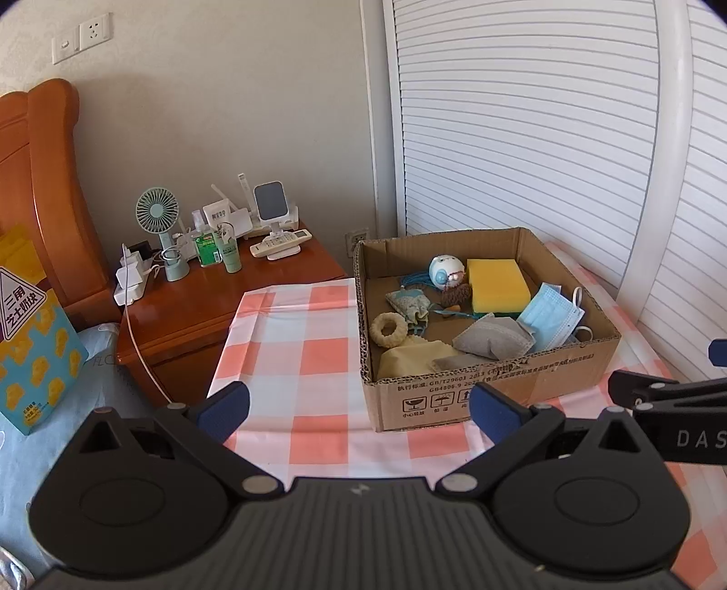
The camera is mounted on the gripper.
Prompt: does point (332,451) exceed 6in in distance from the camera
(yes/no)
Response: Yes

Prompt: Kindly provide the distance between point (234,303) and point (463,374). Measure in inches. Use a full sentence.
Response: A string stretched from point (234,303) to point (463,374) would measure 17.8in.

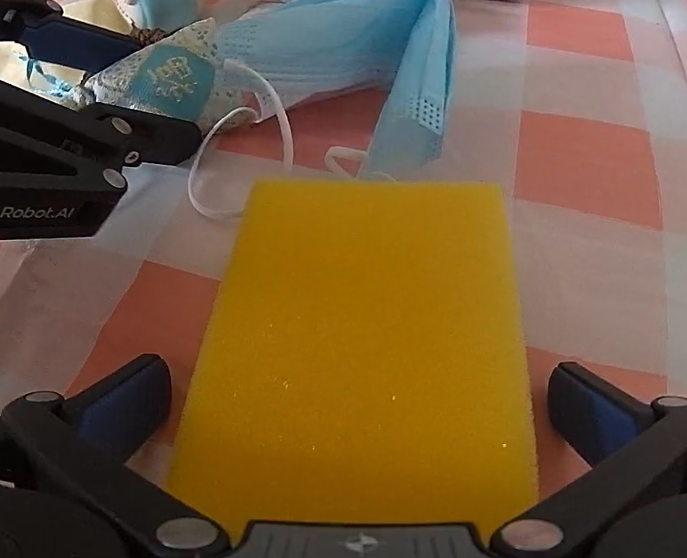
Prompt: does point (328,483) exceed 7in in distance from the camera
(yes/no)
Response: No

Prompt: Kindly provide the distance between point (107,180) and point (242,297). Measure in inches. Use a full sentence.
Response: A string stretched from point (107,180) to point (242,297) would measure 1.8in.

